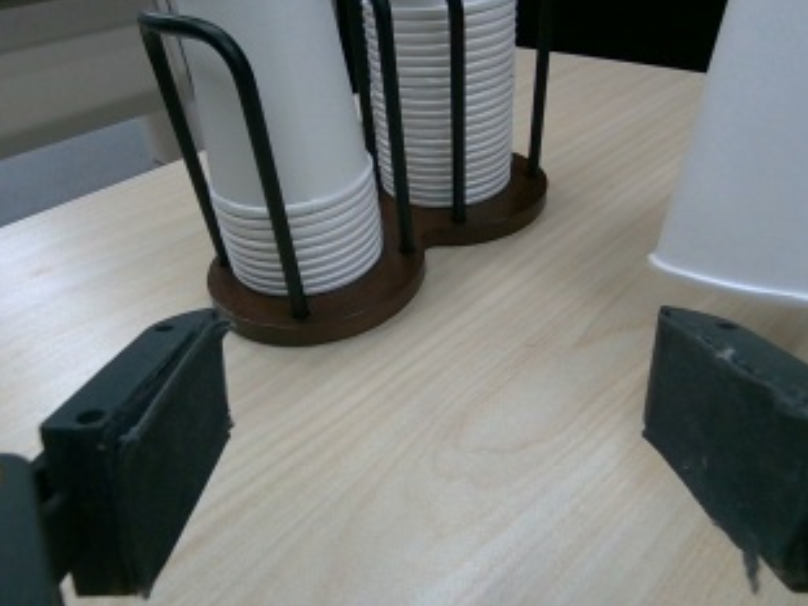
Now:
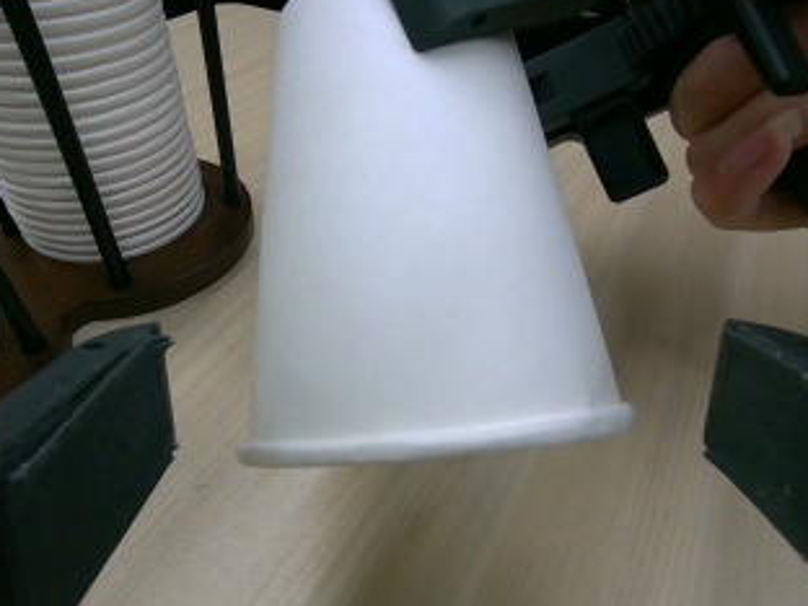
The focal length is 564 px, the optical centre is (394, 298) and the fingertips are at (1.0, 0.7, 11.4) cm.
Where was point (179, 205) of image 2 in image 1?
[500, 171]
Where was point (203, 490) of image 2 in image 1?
[533, 348]
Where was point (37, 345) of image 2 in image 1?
[410, 250]
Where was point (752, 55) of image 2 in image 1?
out of view
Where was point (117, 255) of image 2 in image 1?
[462, 200]
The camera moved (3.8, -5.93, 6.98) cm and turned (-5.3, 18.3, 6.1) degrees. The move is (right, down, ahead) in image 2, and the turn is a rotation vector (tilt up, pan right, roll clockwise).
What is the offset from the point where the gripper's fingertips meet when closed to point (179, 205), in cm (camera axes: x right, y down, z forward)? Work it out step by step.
In image 1: (500, 171)
Lens distortion: small
With the camera's turn undone = (500, 171) rotated by (5.3, -18.3, -6.1) degrees = (301, 114)
Shift in x = 301 - 179 = 122 px
Pixels from centre = 301 - 394 = -93 px
Depth = (focal length * move right - pixels from centre * move ahead) / shift = (564 * 3.8 - (-93) * 6.98) / 122 = (2143.2 - (-649.14)) / 122 = 2792.34 / 122 = 22.9 cm
Right of the camera = (x - centre x) * depth / focal length = (179 - 394) * 22.9 / 564 = -8.7 cm
Down from the camera = (y - centre y) * depth / focal length = (205 - 298) * 22.9 / 564 = -3.8 cm
Offset = (right, down, depth) - fingertips = (-8.7, -3.8, 22.9) - (1.0, 0.7, 11.4) = (-9.7, -4.5, 11.5) cm
Between the fingers? no
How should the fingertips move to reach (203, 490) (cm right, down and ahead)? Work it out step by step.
In image 1: (533, 348)
Lens distortion: small
With the camera's turn undone = (533, 348) rotated by (5.3, -18.3, -6.1) degrees = (352, 290)
Shift in y = 290 - 490 = -200 px
Pixels from centre = 290 - 298 = -8 px
Depth = (focal length * move down - pixels from centre * move ahead) / shift = (564 * (-5.93) - (-8) * 6.98) / (-200) = (-3344.52 - (-55.84)) / (-200) = -3288.68 / (-200) = 16.4 cm
Right of the camera = (x - centre x) * depth / focal length = (203 - 394) * 16.4 / 564 = -5.6 cm
Down from the camera = (y - centre y) * depth / focal length = (490 - 298) * 16.4 / 564 = 5.6 cm
Offset = (right, down, depth) - fingertips = (-5.6, 5.6, 16.4) - (1.0, 0.7, 11.4) = (-6.6, 4.9, 5.0) cm
Between the fingers? no
